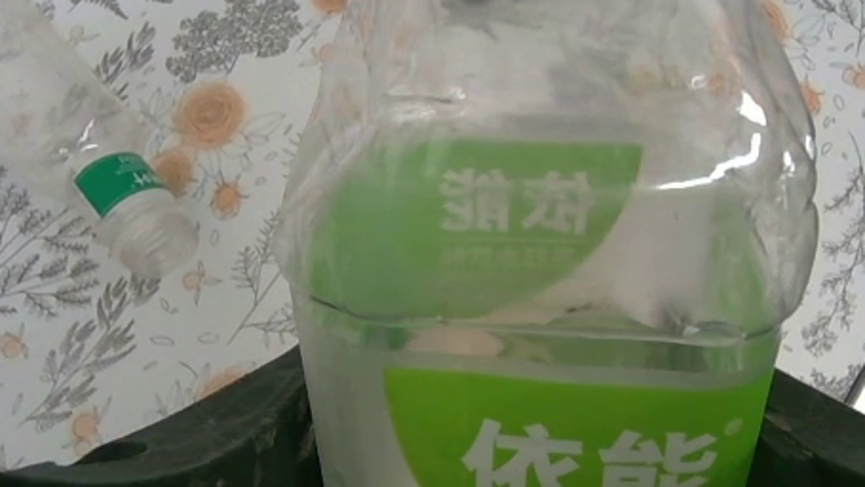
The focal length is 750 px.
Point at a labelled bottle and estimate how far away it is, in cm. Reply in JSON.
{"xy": [21, 88], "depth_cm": 37.1}
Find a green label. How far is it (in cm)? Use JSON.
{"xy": [115, 177], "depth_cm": 36.8}
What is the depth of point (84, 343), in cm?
39.5
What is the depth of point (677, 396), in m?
0.079
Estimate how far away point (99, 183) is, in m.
0.366
